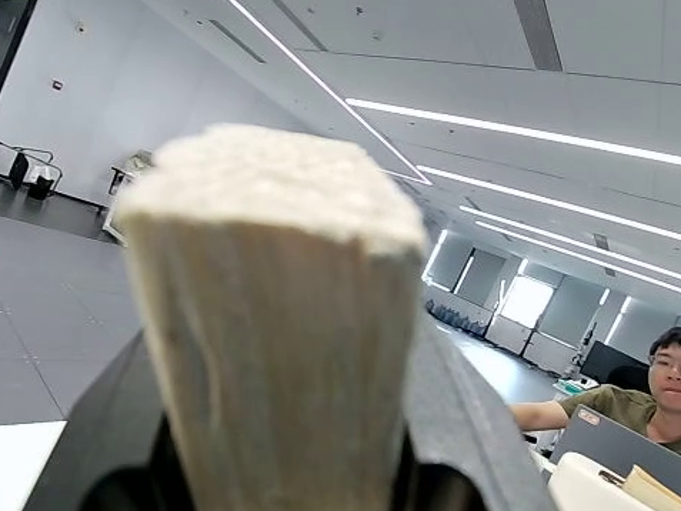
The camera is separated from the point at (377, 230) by 5.3 centimetres.
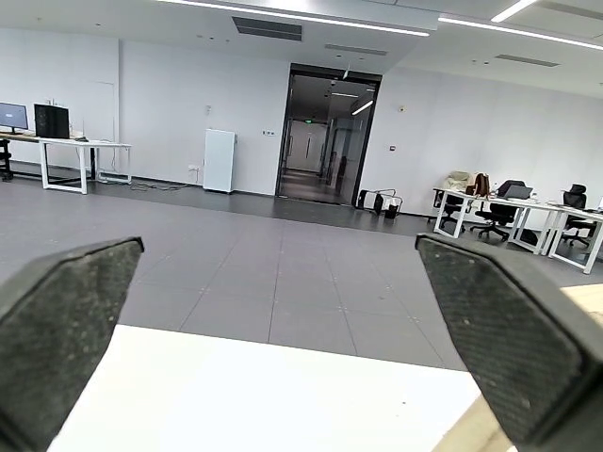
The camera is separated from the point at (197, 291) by 191.1 centimetres.
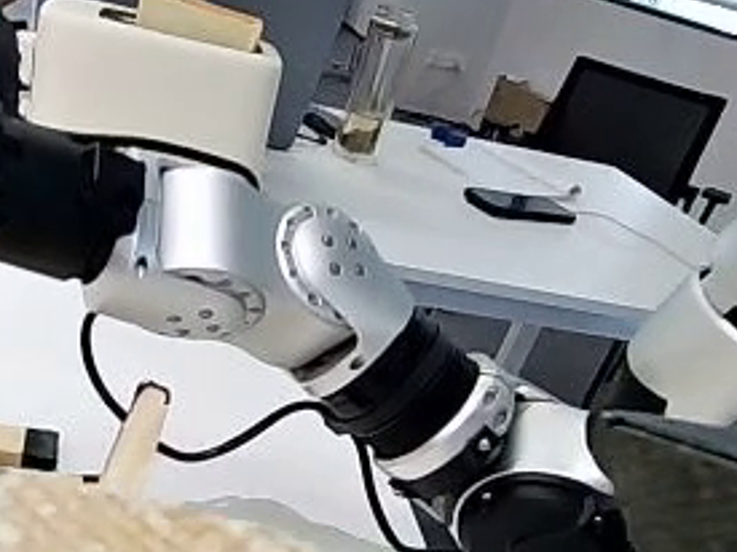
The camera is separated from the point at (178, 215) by 29.7 centimetres.
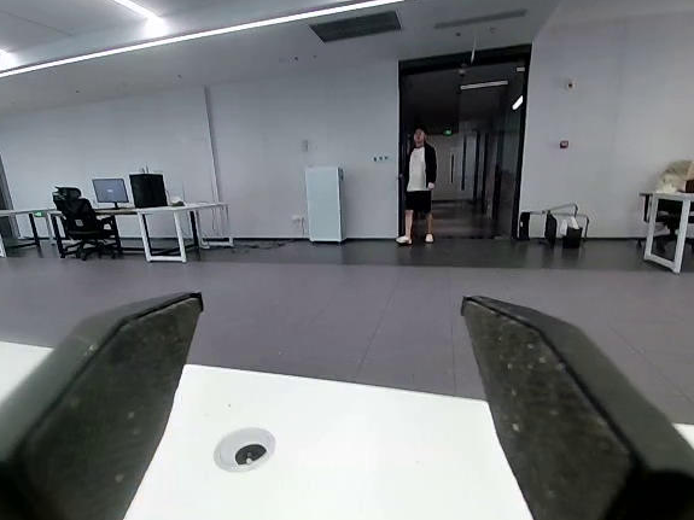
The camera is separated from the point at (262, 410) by 39.0 centimetres.
